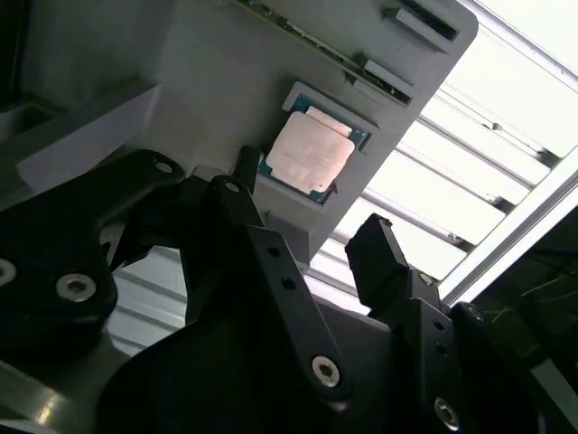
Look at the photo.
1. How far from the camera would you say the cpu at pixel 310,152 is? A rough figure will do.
roughly 21 cm
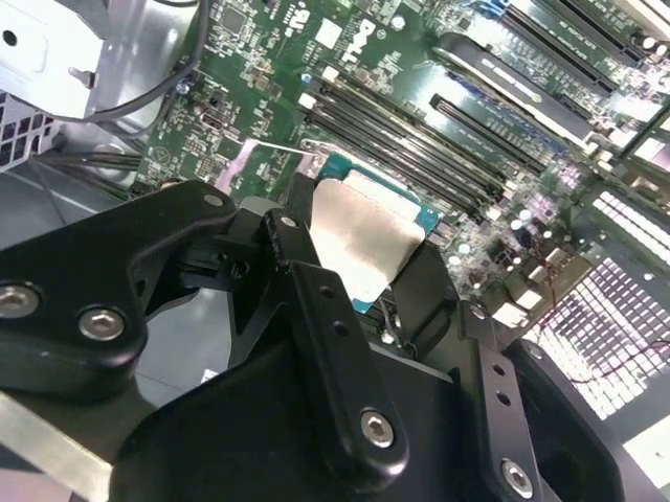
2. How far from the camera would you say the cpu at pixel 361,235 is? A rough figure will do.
roughly 15 cm
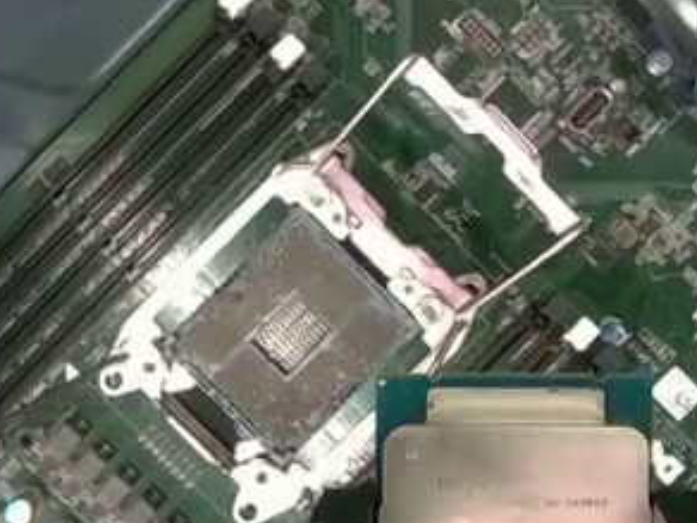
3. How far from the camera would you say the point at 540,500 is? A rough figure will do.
roughly 15 cm
